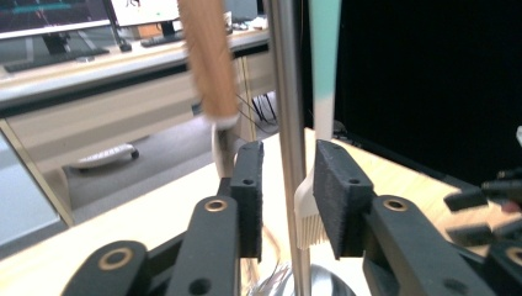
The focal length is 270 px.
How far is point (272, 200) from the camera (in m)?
0.488
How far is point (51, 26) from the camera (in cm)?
132.8
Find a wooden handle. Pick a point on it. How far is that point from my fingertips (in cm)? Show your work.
Where the fingertips would meet: at (285, 152), depth ≈ 11.2 cm
Wooden handle: at (206, 15), depth ≈ 10.4 cm
Forward = object depth − fingertip depth = 10.4 − 11.2 = -0.8 cm
Right of the fingertips ≈ -3.2 cm
Down from the fingertips ≈ -5.4 cm
Straight-line distance = √(forward² + right² + down²) = √((-0.8)² + (-3.2)² + (-5.4)²) = 6.3 cm
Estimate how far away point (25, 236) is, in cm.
122.4
